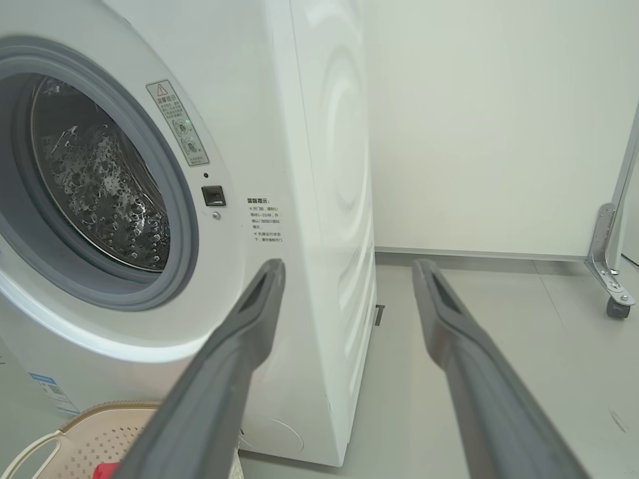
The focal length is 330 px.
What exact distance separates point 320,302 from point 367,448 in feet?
1.086

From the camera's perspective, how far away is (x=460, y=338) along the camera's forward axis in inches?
3.02

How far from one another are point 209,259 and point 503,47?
2.414 feet

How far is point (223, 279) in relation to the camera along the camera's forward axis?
0.367 metres

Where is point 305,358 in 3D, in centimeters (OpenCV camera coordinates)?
(-1.8, 13.9, 37.2)

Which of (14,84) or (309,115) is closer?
(309,115)

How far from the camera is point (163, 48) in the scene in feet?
0.881

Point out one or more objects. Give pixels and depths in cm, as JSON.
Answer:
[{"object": "white partition panel", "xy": [496, 134], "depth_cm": 76.2}]

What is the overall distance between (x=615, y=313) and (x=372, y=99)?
0.762 metres

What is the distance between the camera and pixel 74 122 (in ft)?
1.814

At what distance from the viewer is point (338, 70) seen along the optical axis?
427 mm

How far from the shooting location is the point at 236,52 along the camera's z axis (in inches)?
10.02

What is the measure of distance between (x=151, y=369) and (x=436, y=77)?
0.802m

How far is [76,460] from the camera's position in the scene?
0.456m

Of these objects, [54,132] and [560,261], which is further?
[560,261]

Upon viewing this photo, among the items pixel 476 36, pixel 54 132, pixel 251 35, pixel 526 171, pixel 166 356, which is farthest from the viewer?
pixel 526 171

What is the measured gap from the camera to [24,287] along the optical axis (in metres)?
0.472

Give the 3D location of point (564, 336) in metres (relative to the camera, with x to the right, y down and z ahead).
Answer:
(0.543, 0.214, 0.676)
